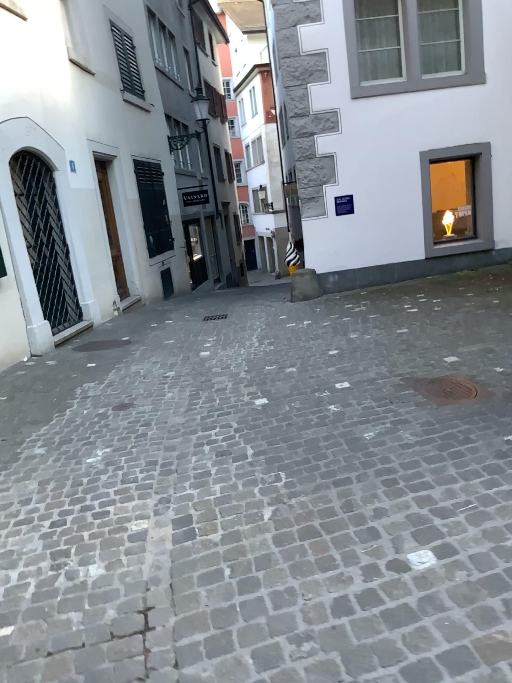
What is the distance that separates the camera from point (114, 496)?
2.89 meters

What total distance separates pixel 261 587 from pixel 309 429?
1397 millimetres

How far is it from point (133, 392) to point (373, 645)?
3.36m

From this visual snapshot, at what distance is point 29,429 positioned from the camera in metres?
4.07

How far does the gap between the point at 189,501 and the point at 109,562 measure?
519 millimetres

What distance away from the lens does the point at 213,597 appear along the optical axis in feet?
6.62

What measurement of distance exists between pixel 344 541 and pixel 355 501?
0.30 metres

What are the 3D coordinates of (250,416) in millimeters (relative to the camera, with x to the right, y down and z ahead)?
(-27, 541, 3748)

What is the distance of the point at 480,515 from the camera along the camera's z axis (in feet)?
7.19

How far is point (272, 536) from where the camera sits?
7.64 feet

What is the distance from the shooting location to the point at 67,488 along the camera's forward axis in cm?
305

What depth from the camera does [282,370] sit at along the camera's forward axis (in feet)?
15.3

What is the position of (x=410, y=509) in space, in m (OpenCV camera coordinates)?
(0.64, 0.72, 2.32)

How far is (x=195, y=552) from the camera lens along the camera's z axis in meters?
2.31

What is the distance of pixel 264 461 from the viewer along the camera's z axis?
9.97 ft

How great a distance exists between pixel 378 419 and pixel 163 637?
1.84 metres

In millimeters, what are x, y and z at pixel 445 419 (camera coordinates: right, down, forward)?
(1050, 468, 3139)

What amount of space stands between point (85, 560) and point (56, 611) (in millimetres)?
305
